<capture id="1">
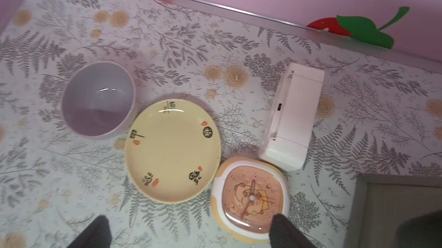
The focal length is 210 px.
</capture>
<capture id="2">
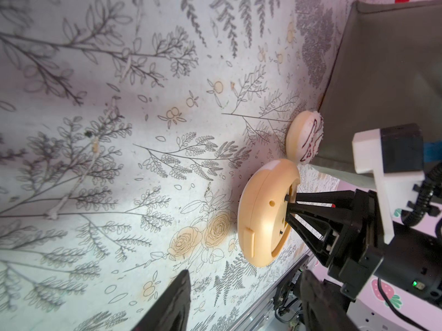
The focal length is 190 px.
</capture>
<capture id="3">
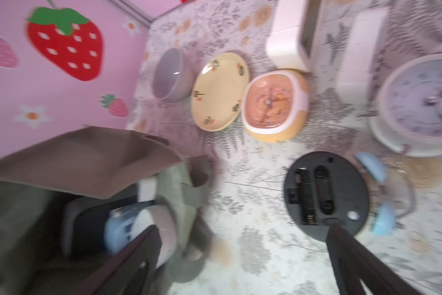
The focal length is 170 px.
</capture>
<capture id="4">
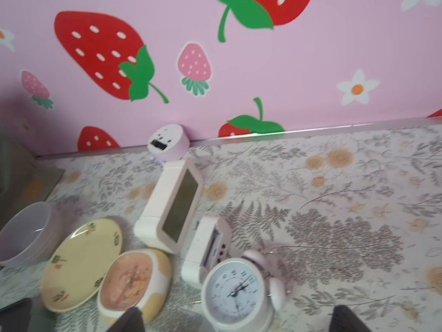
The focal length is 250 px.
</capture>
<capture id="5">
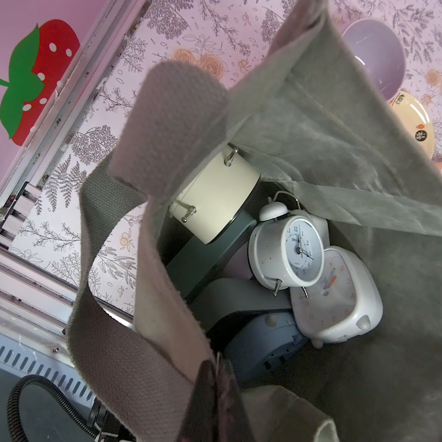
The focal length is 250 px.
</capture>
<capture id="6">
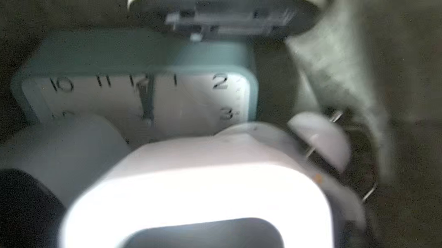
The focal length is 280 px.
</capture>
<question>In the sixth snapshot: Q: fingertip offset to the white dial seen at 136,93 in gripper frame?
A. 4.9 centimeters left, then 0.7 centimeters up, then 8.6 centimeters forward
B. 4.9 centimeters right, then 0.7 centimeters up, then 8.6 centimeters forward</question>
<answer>A</answer>
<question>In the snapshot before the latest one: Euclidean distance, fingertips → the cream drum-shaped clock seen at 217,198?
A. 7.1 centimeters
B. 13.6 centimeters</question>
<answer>B</answer>
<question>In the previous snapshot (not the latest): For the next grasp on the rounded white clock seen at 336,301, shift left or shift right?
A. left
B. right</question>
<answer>B</answer>
